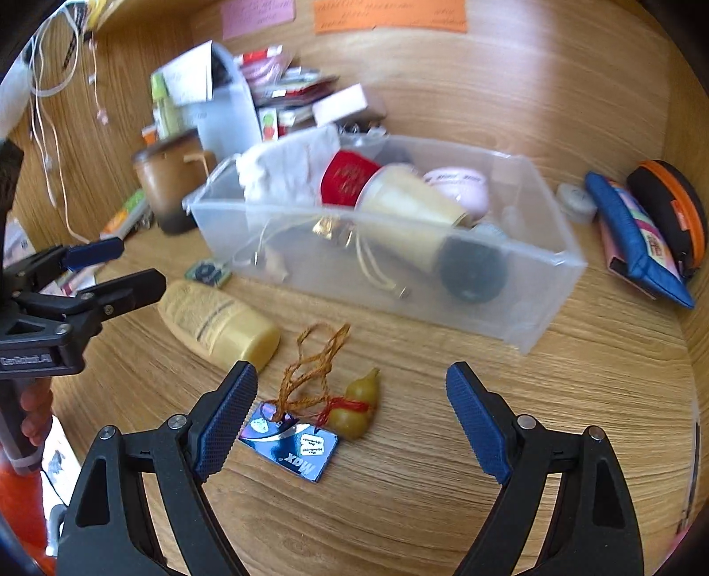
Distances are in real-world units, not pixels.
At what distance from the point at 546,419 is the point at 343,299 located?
157 millimetres

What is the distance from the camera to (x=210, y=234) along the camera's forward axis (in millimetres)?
189

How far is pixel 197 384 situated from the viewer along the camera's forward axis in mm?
151

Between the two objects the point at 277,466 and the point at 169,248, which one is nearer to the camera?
the point at 277,466

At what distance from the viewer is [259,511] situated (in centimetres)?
9.9

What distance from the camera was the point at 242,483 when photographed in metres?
0.110

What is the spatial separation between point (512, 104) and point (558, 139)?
0.078 m

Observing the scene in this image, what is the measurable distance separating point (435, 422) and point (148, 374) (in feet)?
0.640

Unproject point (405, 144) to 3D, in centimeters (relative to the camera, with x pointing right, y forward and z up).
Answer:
(5.3, 23.0, 14.4)

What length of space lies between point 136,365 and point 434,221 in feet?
0.790

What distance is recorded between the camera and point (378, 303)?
0.178 metres

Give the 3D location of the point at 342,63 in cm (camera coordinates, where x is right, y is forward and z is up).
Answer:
(-1.1, 28.5, 32.8)

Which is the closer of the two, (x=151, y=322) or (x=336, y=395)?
(x=336, y=395)

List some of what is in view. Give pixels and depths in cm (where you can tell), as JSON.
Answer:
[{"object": "cream bottle", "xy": [217, 319], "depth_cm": 15.4}, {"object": "clear plastic bin", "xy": [509, 310]}, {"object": "small green packet", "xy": [207, 271], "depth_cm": 20.8}, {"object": "tape roll", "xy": [576, 202], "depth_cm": 24.4}, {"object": "blue card", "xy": [292, 448], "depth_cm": 11.9}, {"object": "blue pouch", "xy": [633, 239]}]

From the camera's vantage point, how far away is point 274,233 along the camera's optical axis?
0.161 m

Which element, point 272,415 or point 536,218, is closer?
point 272,415

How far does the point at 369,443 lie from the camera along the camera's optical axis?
0.125m

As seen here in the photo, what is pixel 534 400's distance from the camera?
127 millimetres
